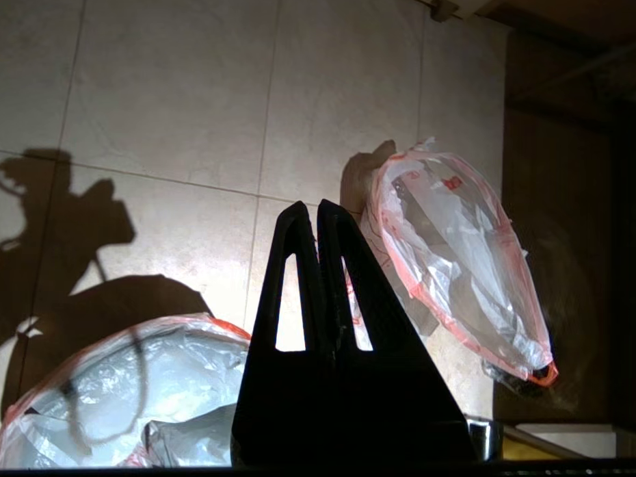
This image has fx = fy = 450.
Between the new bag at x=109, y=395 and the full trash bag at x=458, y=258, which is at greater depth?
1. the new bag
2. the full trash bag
2
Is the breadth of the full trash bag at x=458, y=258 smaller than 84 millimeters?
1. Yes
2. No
2
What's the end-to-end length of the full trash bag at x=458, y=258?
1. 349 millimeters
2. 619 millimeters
1
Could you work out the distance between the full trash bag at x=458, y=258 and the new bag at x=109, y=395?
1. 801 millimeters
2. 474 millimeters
2
